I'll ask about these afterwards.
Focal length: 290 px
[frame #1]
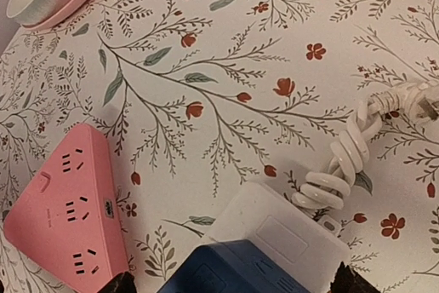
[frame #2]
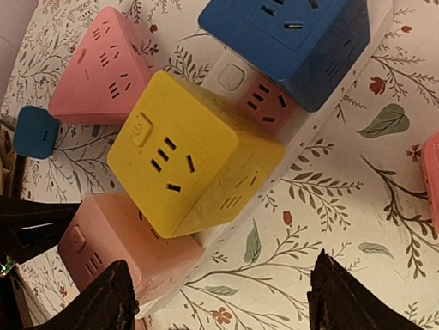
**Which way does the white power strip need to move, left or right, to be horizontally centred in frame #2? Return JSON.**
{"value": "left"}

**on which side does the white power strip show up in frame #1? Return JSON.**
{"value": "right"}

